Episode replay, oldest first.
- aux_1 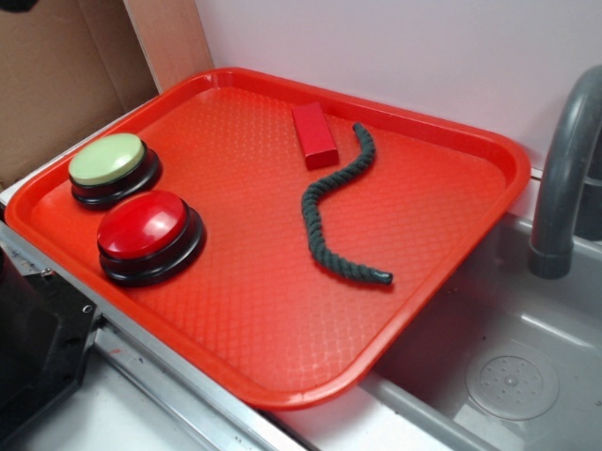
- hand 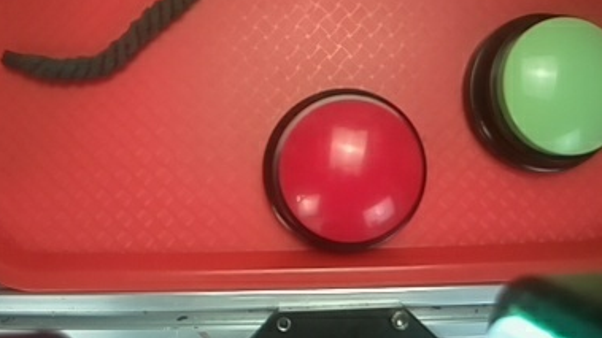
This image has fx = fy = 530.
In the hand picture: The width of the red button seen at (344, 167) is 8 cm.
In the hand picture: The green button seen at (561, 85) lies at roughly 26 cm from the camera.
